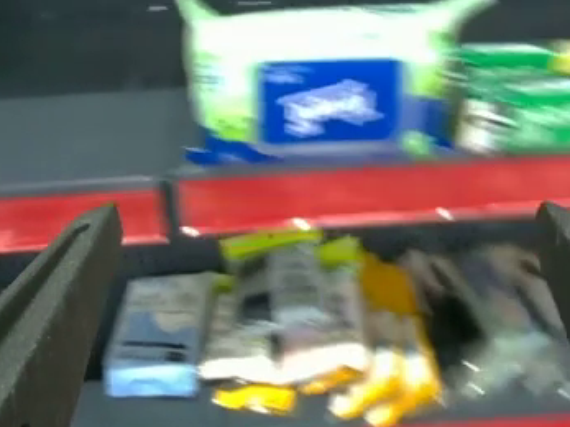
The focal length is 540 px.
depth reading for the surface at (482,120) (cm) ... 41.6
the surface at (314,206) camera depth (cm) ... 42.4
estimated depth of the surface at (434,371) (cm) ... 80.3
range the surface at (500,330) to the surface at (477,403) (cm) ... 12.7
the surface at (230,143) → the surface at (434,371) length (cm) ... 56.8
